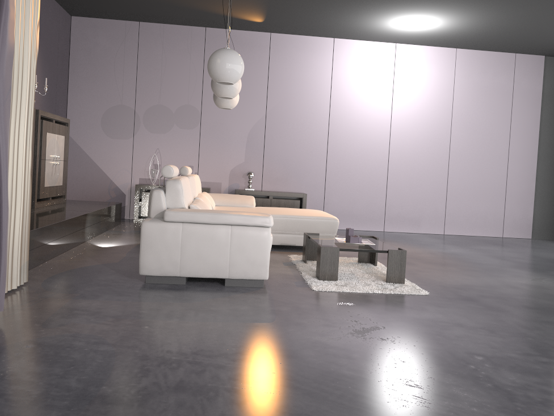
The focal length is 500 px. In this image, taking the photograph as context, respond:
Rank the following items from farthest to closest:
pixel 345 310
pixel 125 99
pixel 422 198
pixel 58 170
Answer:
pixel 422 198
pixel 125 99
pixel 58 170
pixel 345 310

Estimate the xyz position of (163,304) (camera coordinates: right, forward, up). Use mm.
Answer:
(-696, 3093, -590)

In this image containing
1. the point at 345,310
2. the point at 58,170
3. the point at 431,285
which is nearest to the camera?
the point at 345,310

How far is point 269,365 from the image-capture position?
7.36ft

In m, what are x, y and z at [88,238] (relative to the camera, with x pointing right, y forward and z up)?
(-2.03, 5.44, -0.33)

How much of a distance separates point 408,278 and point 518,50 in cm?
544

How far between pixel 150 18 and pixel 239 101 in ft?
5.83

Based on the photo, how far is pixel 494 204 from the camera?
27.1 feet

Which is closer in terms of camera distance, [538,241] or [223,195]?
[223,195]

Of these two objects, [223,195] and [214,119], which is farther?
[214,119]

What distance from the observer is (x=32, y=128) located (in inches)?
130

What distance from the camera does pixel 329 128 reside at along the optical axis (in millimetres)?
7888

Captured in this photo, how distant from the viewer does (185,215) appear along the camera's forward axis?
3584mm

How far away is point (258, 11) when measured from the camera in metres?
6.69

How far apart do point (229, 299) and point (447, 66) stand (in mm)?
6280

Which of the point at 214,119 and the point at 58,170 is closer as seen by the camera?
the point at 58,170

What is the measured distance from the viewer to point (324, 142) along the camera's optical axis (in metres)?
7.90

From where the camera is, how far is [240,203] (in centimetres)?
605

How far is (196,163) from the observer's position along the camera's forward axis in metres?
7.73

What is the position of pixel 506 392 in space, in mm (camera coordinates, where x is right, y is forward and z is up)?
(941, 2107, -756)

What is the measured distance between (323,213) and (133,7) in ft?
12.9

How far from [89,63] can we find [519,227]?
7.30 m

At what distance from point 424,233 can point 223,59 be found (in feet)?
17.3
